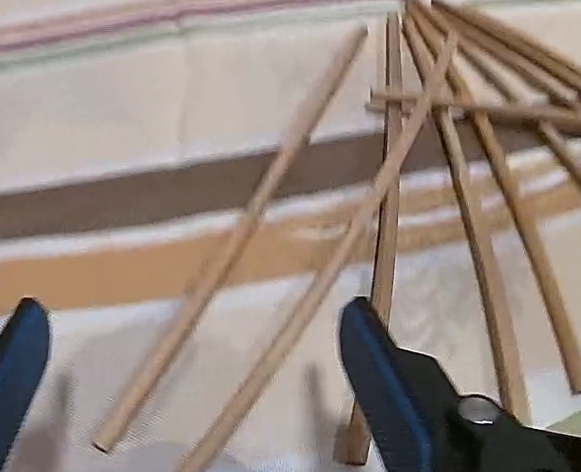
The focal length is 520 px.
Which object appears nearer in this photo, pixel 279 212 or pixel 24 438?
pixel 24 438

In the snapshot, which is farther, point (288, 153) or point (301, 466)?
point (288, 153)

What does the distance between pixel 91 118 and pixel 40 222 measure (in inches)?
2.45

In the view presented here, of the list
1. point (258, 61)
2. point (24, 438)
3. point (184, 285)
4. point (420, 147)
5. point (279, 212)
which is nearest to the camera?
point (24, 438)

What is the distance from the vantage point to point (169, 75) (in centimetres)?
24.2

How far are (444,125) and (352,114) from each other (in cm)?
4.3

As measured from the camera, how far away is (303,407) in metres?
0.149

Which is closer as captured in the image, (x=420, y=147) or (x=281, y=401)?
(x=281, y=401)

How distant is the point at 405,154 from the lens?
0.214 m

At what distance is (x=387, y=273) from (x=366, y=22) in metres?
0.169

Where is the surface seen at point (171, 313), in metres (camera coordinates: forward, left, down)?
(0.166, 0.038, 0.026)

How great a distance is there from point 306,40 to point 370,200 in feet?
0.372

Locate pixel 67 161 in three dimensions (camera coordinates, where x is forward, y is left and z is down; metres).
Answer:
(0.204, 0.094, -0.031)

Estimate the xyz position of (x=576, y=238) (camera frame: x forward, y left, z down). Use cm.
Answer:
(19.1, -11.8, 0.4)

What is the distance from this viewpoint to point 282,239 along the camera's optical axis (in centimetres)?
18.6

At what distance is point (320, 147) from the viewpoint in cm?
21.5

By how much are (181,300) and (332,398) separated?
0.193 feet

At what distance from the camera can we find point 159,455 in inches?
5.39

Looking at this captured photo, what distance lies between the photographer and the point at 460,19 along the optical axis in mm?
288

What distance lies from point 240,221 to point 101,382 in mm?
76

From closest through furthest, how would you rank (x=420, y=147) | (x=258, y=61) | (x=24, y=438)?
1. (x=24, y=438)
2. (x=420, y=147)
3. (x=258, y=61)

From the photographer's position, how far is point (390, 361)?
0.317ft

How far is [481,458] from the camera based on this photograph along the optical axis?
0.072m
